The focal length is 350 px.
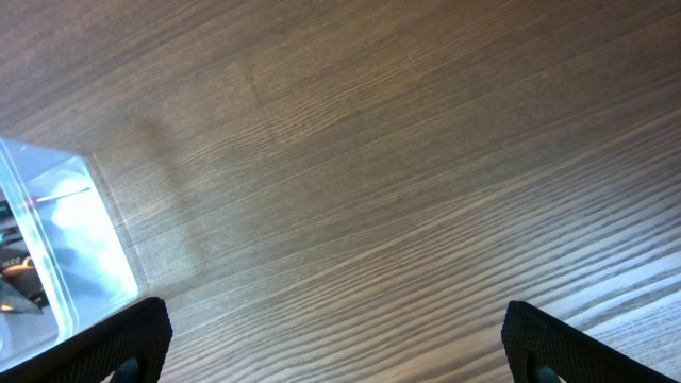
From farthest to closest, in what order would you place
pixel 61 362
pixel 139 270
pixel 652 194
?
pixel 139 270
pixel 652 194
pixel 61 362

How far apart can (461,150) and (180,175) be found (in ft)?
0.875

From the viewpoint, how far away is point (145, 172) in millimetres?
341

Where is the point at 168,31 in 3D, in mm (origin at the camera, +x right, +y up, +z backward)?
(-168, 158, -340)

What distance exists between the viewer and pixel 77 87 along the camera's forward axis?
1.149 ft

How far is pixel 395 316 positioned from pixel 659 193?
24.8 centimetres

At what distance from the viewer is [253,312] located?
327 millimetres

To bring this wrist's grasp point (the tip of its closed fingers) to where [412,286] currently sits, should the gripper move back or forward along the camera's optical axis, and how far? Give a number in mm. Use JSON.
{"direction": "forward", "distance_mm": 217}

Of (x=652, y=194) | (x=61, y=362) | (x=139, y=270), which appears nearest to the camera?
(x=61, y=362)

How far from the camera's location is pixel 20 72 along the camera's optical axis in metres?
0.358

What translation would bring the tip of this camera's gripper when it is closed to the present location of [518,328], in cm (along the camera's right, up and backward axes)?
(4.6, 0.0, 0.8)

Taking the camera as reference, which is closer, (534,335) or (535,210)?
(534,335)

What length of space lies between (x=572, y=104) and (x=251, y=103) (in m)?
0.289

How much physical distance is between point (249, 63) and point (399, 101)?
148mm

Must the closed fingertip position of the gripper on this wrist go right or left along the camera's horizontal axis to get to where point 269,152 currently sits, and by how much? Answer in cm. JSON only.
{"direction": "left", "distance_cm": 6.4}

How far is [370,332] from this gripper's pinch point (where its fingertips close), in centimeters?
24.2

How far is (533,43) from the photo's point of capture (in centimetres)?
30.2

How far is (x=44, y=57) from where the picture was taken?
35.5 cm

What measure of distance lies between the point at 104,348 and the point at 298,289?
0.261 metres

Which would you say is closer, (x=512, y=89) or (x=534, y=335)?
(x=534, y=335)

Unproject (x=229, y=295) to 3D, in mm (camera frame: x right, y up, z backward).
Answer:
(-104, -101, -330)

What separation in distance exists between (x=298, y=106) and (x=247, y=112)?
50 mm

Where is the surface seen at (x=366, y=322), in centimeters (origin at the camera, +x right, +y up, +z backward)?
(2.7, -12.2, -31.6)

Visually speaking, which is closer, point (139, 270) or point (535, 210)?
point (535, 210)

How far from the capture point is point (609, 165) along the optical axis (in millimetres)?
294

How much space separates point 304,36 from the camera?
1.065ft

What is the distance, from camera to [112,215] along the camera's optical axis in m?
0.344
